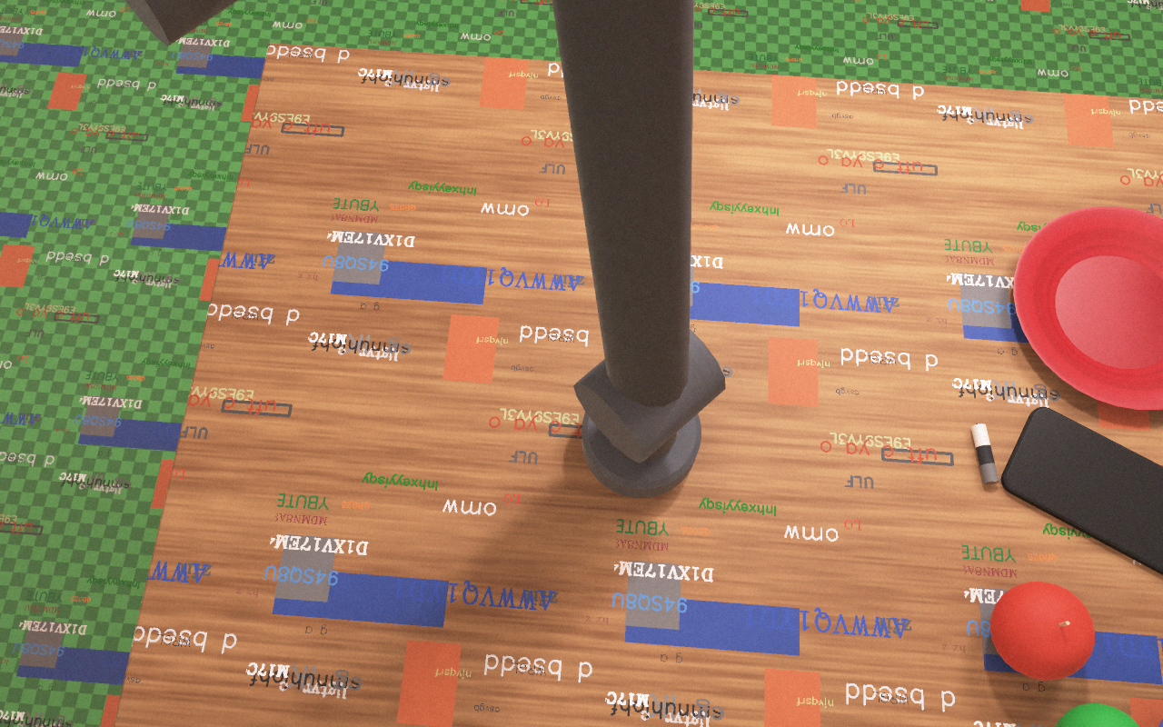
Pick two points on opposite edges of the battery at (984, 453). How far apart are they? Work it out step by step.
Physical size ≈ 4.5 cm
Edges: (977, 423), (991, 483)
Size in pixels = √((991 − 977)² + (483 − 423)²) = 62 px
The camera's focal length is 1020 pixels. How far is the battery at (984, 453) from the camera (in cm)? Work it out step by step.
Depth = focal length × physical size / size in pixels = 1020 × 4.5 / 62 = 74.0 cm
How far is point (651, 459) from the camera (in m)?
0.716
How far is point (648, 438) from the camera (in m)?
0.619
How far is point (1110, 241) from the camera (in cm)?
81.3
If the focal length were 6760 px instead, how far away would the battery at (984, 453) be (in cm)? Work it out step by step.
Depth = focal length × physical size / size in pixels = 6760 × 4.5 / 62 = 490.6 cm
